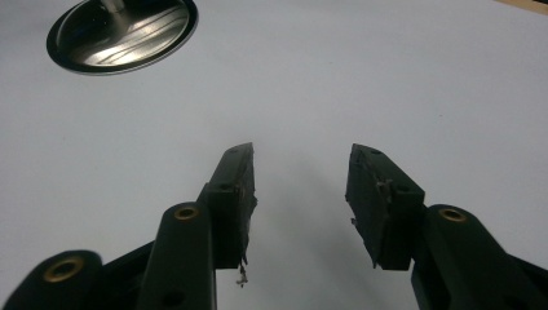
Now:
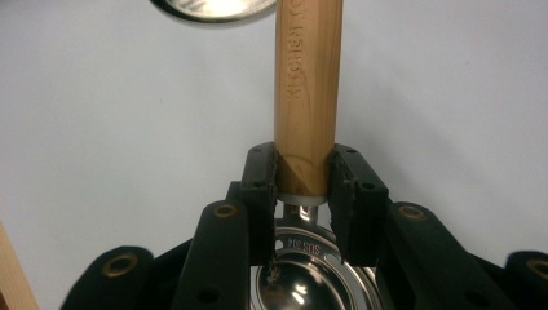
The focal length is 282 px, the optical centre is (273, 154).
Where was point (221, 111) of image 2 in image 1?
[124, 136]
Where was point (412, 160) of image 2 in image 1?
[302, 140]
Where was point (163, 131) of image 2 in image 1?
[66, 163]
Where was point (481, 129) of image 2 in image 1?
[353, 106]
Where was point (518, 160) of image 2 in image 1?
[387, 123]
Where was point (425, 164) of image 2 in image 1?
[313, 141]
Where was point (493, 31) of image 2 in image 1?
[345, 41]
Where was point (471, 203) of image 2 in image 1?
hidden
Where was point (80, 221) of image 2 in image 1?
out of view
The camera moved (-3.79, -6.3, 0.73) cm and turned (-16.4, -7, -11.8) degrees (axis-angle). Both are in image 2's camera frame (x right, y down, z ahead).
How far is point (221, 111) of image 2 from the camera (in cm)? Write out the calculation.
Match in image 1: (124, 136)
Lens distortion: small
With the camera's turn undone = (124, 136) rotated by (16.4, 7, 11.8) degrees = (171, 27)
Shift in y = 27 - 111 = -84 px
Pixels from centre = 27 - 154 = -127 px
Depth = (focal length * move down - pixels from centre * move ahead) / shift = (282 * (-6.3) - (-127) * 0.73) / (-84) = (-1776.6 - (-92.71)) / (-84) = -1683.89 / (-84) = 20.0 cm
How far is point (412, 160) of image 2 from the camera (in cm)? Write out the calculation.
Match in image 1: (302, 140)
Lens distortion: small
With the camera's turn undone = (302, 140) rotated by (16.4, 7, 11.8) degrees = (351, 66)
Shift in y = 66 - 160 = -94 px
Pixels from centre = 66 - 154 = -88 px
Depth = (focal length * move down - pixels from centre * move ahead) / shift = (282 * (-6.3) - (-88) * 0.73) / (-94) = (-1776.6 - (-64.24)) / (-94) = -1712.36 / (-94) = 18.2 cm
